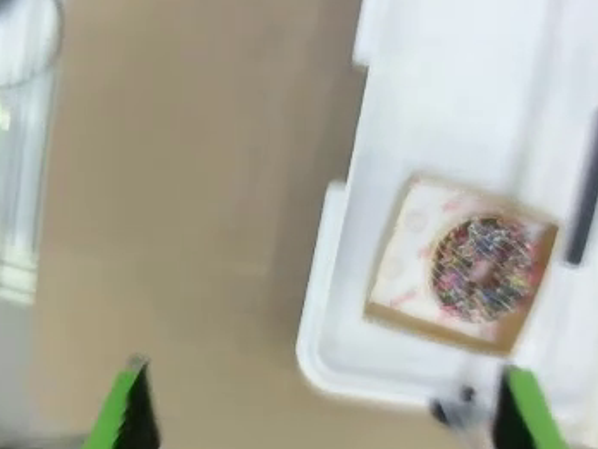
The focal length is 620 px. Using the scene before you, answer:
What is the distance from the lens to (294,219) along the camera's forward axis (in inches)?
20.99

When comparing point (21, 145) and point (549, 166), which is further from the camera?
point (21, 145)

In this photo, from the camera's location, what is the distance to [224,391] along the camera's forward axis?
56.5 centimetres

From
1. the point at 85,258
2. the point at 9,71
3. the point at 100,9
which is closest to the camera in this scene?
the point at 100,9

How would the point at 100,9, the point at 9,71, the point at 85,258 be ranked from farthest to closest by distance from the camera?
1. the point at 9,71
2. the point at 85,258
3. the point at 100,9

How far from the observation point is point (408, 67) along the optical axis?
0.501 meters

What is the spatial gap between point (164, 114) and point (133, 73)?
0.148 feet

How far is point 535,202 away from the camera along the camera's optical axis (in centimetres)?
52.2

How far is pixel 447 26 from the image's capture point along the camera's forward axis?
1.615ft

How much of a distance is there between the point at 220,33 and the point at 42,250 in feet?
0.835

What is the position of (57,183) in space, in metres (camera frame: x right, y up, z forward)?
(-0.216, 0.036, 0.530)

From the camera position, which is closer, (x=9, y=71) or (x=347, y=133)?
(x=347, y=133)

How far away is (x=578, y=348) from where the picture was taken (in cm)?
54.8

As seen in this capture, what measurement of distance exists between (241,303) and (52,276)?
179 millimetres

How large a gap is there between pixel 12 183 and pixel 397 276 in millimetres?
455

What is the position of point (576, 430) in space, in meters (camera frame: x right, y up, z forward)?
(0.277, -0.207, 0.559)

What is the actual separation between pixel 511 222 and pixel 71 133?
0.384m

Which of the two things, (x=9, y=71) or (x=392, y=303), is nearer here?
(x=392, y=303)

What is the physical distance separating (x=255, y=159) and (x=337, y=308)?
14.6 cm

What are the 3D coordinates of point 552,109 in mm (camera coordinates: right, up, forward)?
(220, 99, 505)

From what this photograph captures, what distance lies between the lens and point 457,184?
511 mm

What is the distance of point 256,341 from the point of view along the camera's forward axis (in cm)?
55.5

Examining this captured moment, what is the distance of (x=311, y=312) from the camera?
1.712ft
